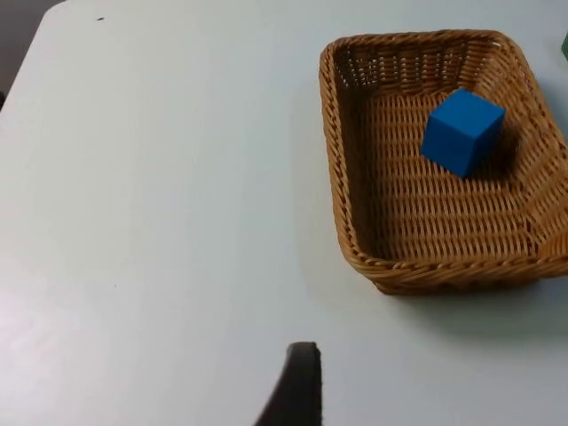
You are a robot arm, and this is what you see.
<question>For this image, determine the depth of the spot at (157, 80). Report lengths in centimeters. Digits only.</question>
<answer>65.3</answer>
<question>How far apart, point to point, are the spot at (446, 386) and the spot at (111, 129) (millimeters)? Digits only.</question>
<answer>432</answer>
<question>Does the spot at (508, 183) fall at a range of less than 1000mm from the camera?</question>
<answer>yes</answer>
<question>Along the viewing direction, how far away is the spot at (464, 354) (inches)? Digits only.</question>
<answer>16.8</answer>
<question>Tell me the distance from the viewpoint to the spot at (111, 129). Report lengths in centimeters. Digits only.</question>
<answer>60.4</answer>
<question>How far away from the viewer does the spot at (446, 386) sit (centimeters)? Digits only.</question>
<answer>41.1</answer>
